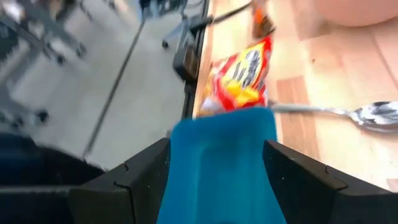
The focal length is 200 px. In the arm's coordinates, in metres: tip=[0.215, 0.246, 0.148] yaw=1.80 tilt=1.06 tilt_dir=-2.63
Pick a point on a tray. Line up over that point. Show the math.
Tray: pixel (217, 162)
Going straight down, the gripper lands at: (271, 206)
Offset right in the image: about -0.062 m
Offset up in the image: about 0.061 m
Image right, in the arm's axes = (cos(yaw), sin(yaw)) = (cos(1.80), sin(1.80)) = (-0.227, 0.974)
Image up, in the arm's axes = (-sin(yaw), cos(yaw)) = (-0.974, -0.227)
Move = offset right * image right + offset up * image up = -0.062 * (-0.227, 0.974) + 0.061 * (-0.974, -0.227) = (-0.045, -0.074) m
Goal = tip + move = (0.215, 0.246) + (-0.045, -0.074) = (0.170, 0.172) m
Length of the move = sqrt((-0.045)^2 + (-0.074)^2) = 0.087 m
Lined up before the move (within 0.02 m)? 0.087 >= 0.02, so no
